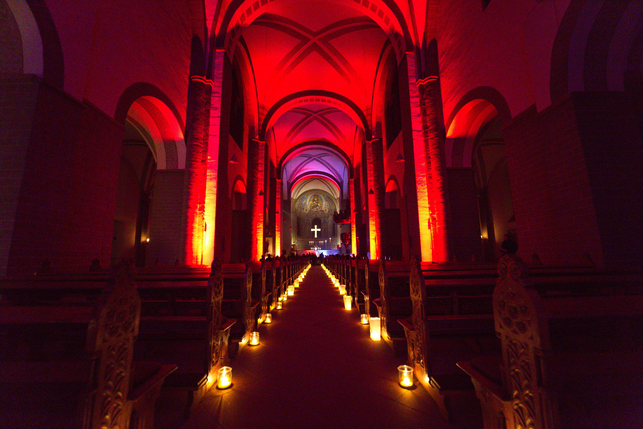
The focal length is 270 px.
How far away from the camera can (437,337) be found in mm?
1859

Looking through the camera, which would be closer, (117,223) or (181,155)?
(181,155)

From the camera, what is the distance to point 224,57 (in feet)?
24.9

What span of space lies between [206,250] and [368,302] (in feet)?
15.4

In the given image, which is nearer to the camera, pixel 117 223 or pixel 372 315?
pixel 372 315

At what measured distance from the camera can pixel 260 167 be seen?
12.1 meters

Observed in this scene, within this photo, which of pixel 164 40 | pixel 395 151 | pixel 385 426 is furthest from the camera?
pixel 395 151

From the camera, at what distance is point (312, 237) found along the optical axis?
32.5m

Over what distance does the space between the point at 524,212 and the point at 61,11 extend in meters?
7.78

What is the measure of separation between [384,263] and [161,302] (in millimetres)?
2208

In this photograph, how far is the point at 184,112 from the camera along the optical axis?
743 centimetres

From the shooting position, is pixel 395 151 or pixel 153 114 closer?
pixel 153 114

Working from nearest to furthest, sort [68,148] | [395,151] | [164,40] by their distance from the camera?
[68,148], [164,40], [395,151]

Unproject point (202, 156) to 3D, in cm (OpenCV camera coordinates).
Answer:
(-311, -152, 705)

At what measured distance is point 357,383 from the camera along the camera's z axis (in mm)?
1927

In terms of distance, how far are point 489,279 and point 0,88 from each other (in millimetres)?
5941

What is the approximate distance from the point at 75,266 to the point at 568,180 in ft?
24.2

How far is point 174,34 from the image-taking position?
22.1 feet

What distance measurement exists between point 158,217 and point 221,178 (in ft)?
6.28

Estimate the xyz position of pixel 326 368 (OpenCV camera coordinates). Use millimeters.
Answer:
(37, 1241, 2176)

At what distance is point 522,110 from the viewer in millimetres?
4766

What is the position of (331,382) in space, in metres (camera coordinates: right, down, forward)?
(0.07, 1.21, 1.94)

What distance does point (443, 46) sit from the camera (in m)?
7.28
